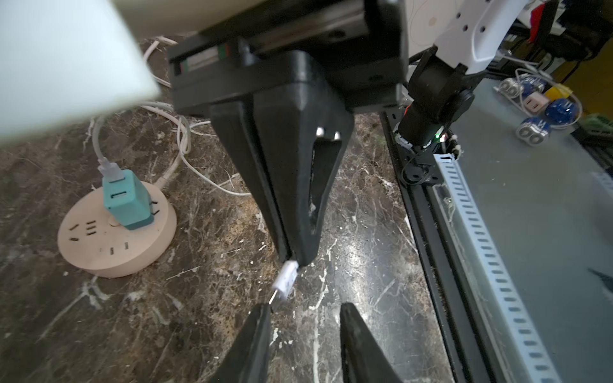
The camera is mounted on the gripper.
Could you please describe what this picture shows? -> A black robotic gripper holds a small white object above a dark marbled surface, with a round power strip, cables and other equipment around it.
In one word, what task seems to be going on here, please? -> Grasping
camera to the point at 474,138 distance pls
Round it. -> roughly 18 inches
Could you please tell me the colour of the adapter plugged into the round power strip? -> The adapter is teal.
